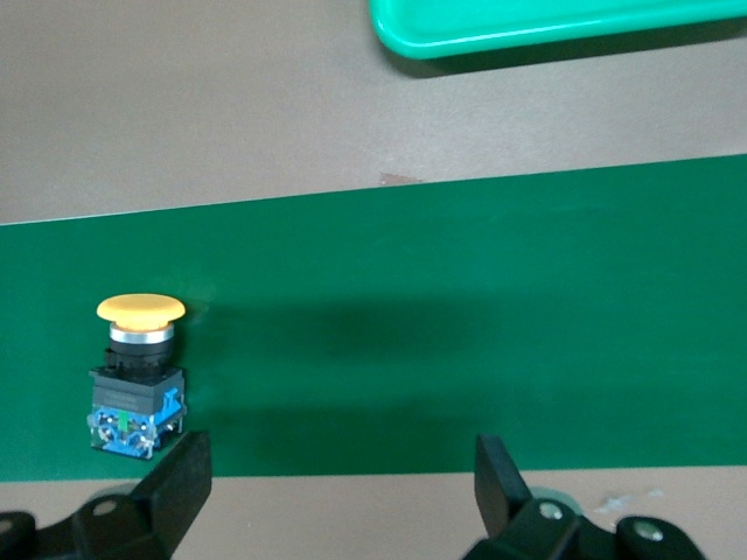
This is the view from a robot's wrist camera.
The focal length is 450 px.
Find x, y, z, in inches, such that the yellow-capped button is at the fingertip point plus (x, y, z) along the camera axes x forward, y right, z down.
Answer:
[2.0, -4.2, -1.8]
